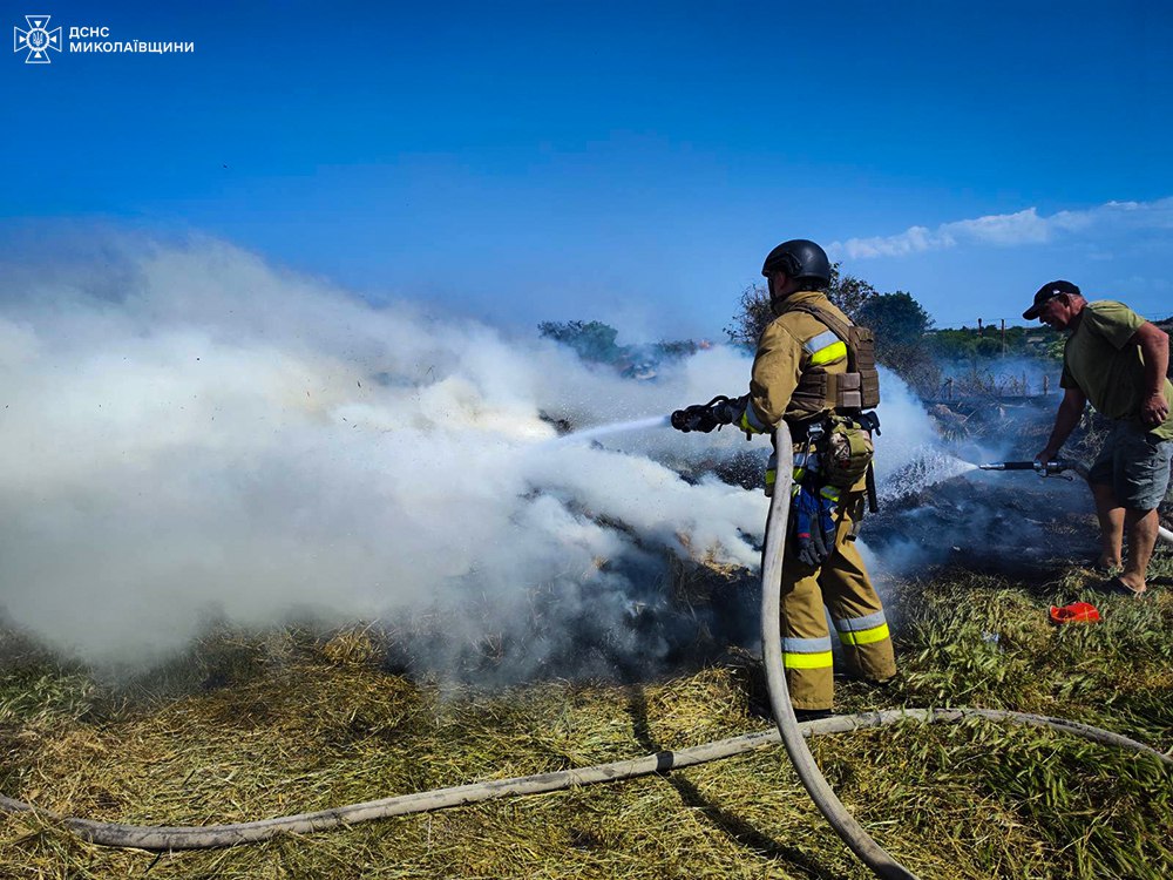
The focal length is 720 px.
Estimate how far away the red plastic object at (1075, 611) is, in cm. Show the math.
Edges: (1049, 613), (1098, 611)
Real size ≈ 36.3 cm
Size in the image = sqrt((1098 - 1049)^2 + (613 - 611)^2) = 49 px
Depth = focal length * real size / size in the image = 720 * 36.3 / 49 = 533.4 cm
